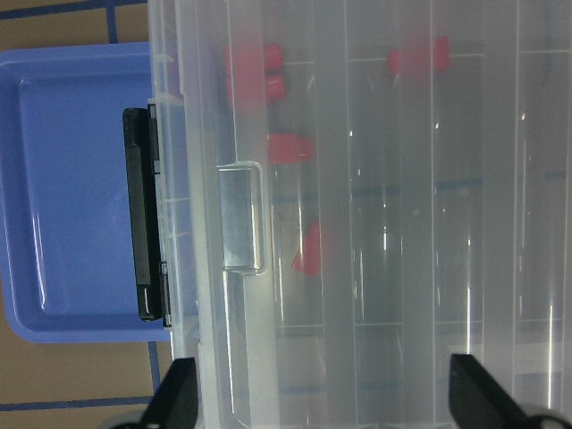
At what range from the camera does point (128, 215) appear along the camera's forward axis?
48.7 centimetres

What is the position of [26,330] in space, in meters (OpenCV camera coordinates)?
(-0.307, 0.134, 0.483)

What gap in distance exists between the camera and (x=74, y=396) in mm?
518

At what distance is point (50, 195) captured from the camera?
1.602 ft

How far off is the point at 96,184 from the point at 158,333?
189mm

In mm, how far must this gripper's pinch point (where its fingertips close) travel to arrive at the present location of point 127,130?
254

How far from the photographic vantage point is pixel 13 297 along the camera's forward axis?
0.479 m

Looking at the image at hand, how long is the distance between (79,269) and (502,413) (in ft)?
1.622

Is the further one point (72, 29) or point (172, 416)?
point (72, 29)

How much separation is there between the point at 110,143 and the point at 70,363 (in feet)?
0.906

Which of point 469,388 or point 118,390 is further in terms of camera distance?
point 118,390

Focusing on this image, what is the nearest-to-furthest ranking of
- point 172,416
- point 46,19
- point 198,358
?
point 172,416 → point 198,358 → point 46,19

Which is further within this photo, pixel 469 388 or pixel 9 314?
pixel 9 314

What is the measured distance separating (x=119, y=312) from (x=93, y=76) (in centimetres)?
27.8

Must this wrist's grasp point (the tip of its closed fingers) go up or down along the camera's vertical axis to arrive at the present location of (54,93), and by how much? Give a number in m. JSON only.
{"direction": "up", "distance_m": 0.199}

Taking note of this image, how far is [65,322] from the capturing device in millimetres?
497

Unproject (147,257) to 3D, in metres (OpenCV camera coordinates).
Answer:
(-0.115, 0.034, 0.341)

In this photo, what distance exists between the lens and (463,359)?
139 millimetres

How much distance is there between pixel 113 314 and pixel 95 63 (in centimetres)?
29.0

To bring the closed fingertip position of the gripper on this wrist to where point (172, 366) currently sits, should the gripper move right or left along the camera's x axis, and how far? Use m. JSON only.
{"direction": "left", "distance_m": 0.050}

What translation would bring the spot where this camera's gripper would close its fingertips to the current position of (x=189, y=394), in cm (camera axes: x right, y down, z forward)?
(-4.5, 0.2, -2.3)

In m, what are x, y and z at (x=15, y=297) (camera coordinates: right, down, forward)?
(-0.317, 0.094, 0.480)

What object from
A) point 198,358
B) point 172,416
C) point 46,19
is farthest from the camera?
point 46,19

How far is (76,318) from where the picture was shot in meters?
0.500

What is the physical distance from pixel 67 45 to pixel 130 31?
7.5 centimetres

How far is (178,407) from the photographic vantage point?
12.3cm

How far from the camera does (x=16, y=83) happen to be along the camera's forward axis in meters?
0.470
